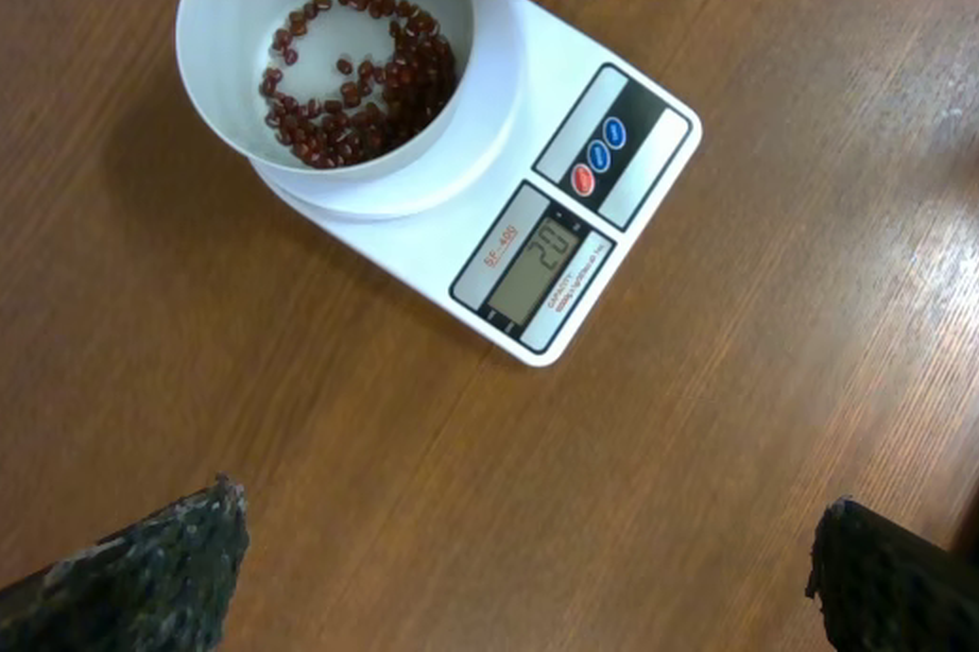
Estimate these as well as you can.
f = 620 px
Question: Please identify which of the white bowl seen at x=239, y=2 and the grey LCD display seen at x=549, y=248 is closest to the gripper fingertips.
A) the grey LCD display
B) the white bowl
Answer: A

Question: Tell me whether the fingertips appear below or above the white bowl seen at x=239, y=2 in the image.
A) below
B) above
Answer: A

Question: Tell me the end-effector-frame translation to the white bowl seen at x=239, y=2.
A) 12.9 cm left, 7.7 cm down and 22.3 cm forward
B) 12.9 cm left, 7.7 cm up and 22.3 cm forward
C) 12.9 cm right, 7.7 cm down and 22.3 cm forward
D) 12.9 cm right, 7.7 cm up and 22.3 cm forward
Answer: B

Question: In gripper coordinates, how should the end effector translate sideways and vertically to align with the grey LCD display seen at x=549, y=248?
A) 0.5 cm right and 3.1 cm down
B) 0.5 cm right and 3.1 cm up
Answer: A

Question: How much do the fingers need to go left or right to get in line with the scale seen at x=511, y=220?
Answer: 1.4 cm left.

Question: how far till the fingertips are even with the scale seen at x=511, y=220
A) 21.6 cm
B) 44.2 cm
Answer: A

